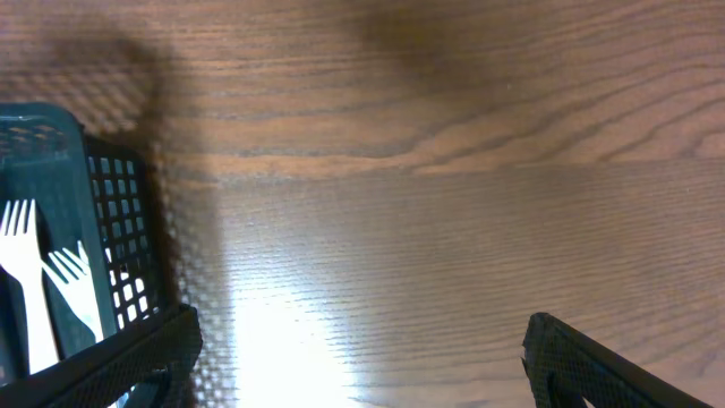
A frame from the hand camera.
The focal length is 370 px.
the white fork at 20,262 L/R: left
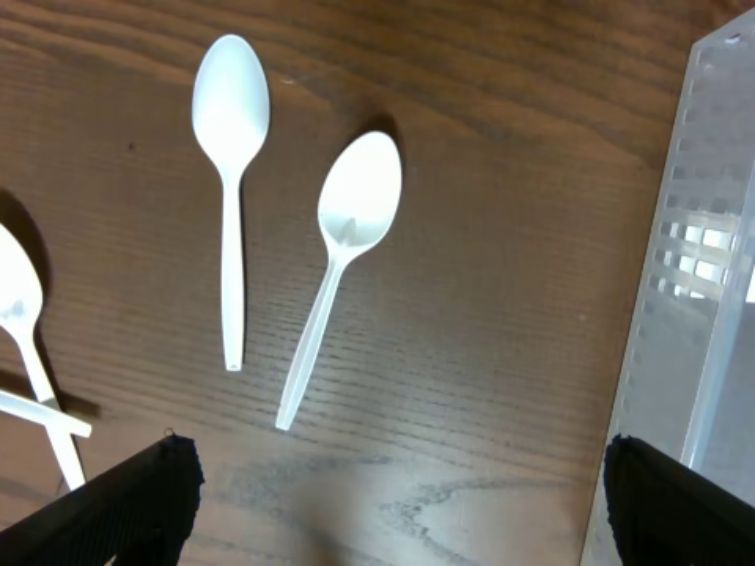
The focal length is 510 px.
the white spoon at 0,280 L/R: left
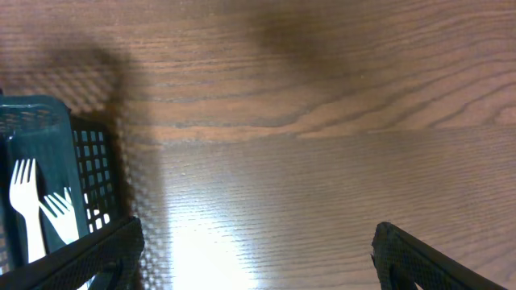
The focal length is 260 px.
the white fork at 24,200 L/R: left
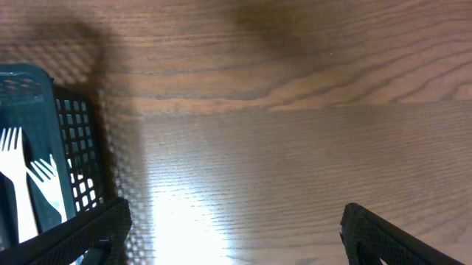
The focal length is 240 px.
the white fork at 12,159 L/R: left
